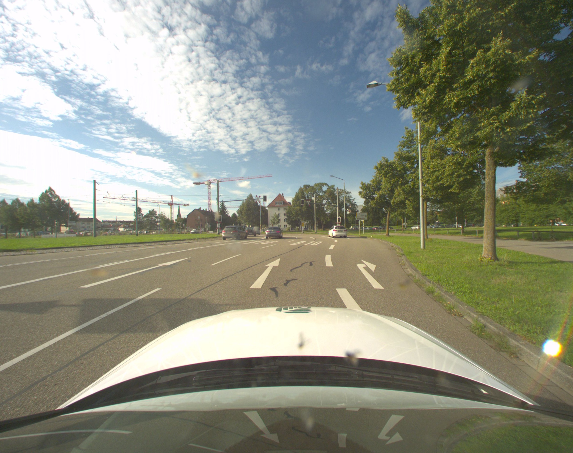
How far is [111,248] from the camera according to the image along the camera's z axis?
1475 cm

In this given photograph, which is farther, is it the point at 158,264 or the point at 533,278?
the point at 158,264

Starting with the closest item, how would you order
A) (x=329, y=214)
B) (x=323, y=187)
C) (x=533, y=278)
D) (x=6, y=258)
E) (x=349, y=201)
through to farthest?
1. (x=533, y=278)
2. (x=6, y=258)
3. (x=323, y=187)
4. (x=349, y=201)
5. (x=329, y=214)

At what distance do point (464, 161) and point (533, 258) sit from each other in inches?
171

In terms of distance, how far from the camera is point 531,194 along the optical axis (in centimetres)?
1379

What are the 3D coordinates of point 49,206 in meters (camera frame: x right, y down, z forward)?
(-68.69, -5.16, 61.05)

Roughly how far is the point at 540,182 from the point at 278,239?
20568mm

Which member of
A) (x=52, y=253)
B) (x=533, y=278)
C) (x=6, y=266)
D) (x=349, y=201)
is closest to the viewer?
(x=533, y=278)

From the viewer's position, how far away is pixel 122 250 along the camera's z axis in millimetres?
13947

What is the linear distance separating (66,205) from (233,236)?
75.0m

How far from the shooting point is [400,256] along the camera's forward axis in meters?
10.2

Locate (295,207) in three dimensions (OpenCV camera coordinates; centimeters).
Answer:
(122, -464, 5567)

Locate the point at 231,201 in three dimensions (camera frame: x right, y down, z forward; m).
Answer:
(-9.42, -3.74, 34.30)

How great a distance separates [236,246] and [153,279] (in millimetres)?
9494

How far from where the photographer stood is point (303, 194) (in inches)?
2099

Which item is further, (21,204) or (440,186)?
(21,204)

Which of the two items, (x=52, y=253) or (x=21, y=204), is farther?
(x=21, y=204)

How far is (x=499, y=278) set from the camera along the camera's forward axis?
18.4 ft

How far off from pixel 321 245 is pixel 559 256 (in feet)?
36.9

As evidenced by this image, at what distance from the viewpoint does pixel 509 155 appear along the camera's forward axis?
5.94 m

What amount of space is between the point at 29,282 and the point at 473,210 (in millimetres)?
35481

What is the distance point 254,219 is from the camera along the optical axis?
209 ft

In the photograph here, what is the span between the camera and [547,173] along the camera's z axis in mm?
12980
